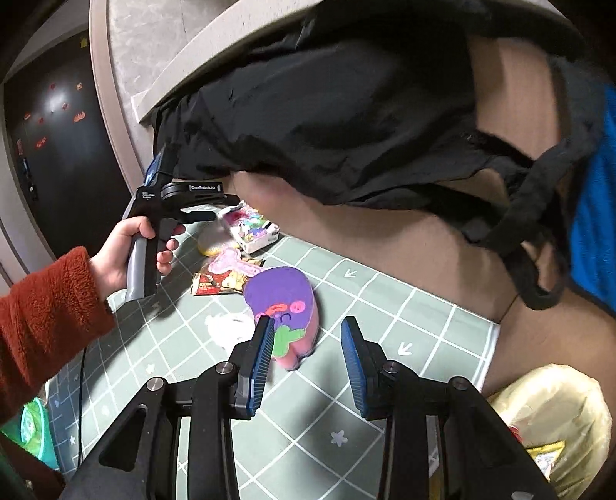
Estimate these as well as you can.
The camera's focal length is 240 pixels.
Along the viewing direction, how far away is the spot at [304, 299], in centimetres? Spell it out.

twenty-two centimetres

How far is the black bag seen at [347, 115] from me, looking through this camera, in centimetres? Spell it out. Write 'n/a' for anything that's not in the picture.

fifteen centimetres

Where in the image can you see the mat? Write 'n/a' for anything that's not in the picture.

[384, 308]

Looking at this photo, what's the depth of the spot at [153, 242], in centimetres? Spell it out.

twenty-four centimetres

